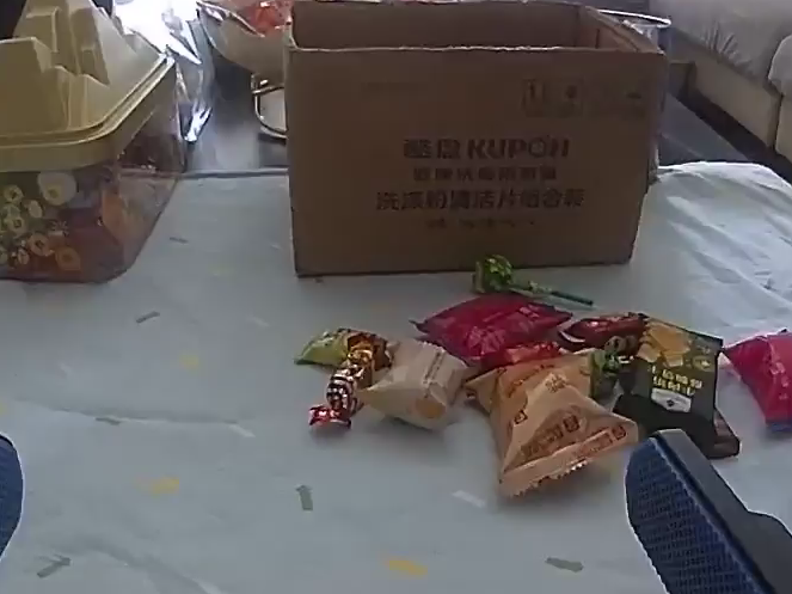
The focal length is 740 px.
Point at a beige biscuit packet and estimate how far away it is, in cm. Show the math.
Pixel: (422, 381)
Opposite edges: (387, 367), (452, 403)
Apparent size = √((452 − 387)² + (403 − 367)²) = 74 px
True size ≈ 3.5 cm
Distance = focal length × true size / apparent size = 740 × 3.5 / 74 = 35.0 cm
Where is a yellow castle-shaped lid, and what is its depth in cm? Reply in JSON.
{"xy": [69, 90], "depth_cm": 44.6}
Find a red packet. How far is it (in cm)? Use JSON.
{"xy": [786, 381], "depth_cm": 31.6}
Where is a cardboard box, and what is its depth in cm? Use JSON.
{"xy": [448, 133], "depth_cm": 42.5}
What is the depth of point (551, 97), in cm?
41.5
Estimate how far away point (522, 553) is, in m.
0.270
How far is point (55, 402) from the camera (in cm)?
36.1
